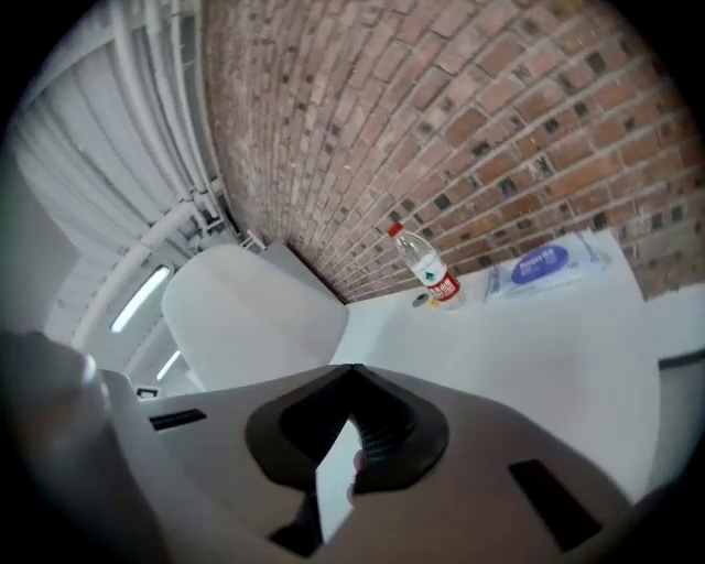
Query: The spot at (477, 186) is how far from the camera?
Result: about 330 mm
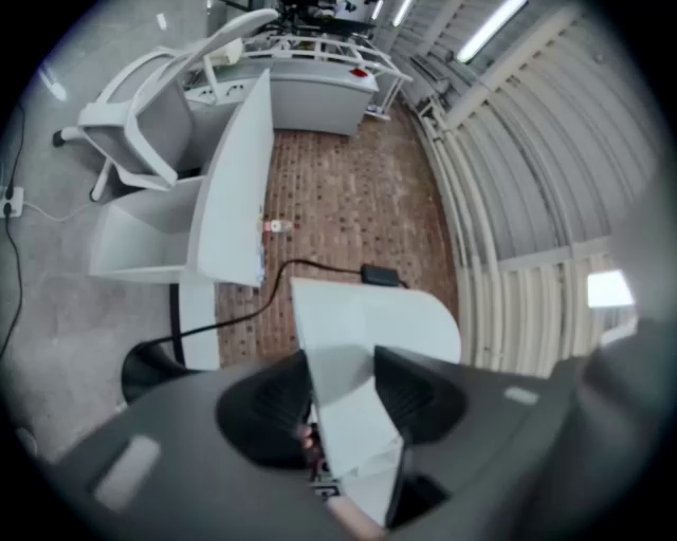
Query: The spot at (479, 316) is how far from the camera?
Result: about 1143 mm
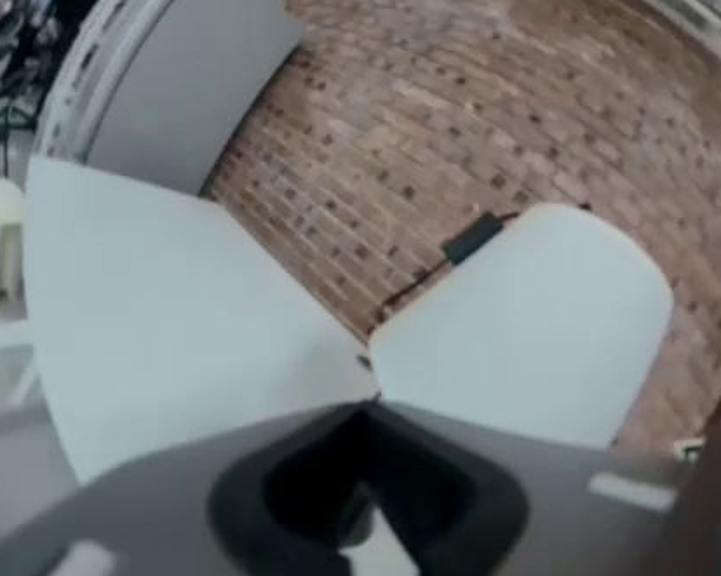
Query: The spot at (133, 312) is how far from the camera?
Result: about 286 mm
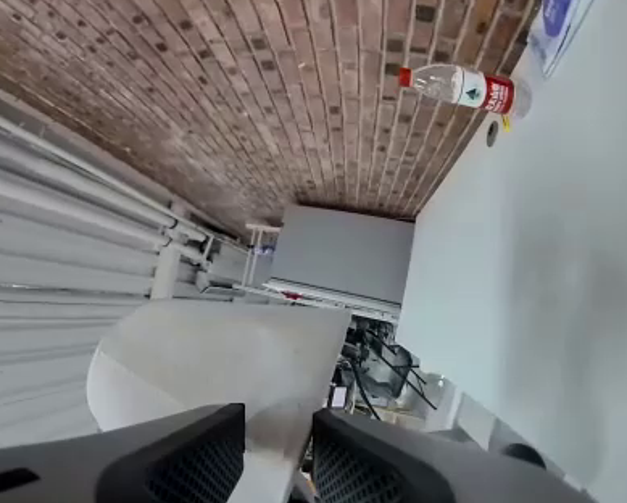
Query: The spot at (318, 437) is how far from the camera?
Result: about 89 mm
